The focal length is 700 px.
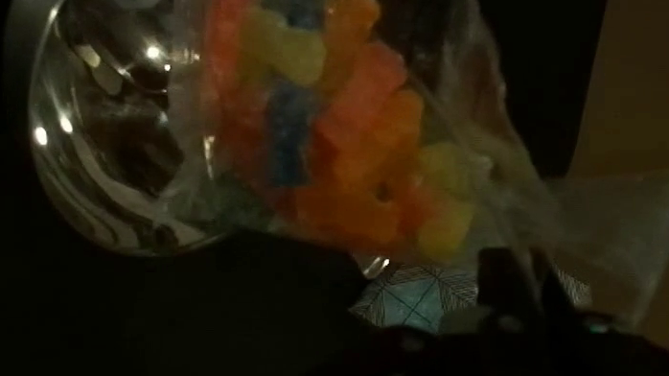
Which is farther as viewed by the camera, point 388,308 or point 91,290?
point 388,308

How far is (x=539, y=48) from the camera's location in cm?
52.5

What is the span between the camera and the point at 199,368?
40.1 cm

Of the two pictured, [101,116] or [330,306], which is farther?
[330,306]

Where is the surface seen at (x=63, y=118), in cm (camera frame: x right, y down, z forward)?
(-7.4, -1.9, 20.1)

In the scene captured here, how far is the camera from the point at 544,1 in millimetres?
490

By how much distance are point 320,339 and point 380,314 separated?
0.153 feet

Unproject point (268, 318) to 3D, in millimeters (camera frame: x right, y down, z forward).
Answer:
(-40, 81, 432)

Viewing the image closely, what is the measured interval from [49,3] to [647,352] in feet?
0.524

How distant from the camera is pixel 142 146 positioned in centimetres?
21.7

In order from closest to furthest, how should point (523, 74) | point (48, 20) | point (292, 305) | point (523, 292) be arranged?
point (523, 292) < point (48, 20) < point (292, 305) < point (523, 74)

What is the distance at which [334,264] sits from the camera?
0.457 m

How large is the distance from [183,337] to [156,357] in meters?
0.017

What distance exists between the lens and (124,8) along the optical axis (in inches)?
7.80

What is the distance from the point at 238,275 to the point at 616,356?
0.290m

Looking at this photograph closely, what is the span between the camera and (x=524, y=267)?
0.152 metres

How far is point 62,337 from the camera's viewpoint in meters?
0.310

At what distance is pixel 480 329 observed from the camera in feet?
0.413

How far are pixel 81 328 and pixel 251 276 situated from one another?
10.2 centimetres

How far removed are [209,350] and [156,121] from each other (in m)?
0.217

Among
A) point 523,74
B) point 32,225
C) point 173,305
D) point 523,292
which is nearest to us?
point 523,292

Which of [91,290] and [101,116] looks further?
[91,290]

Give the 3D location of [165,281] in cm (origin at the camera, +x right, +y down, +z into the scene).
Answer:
(-8.1, 4.5, 34.3)
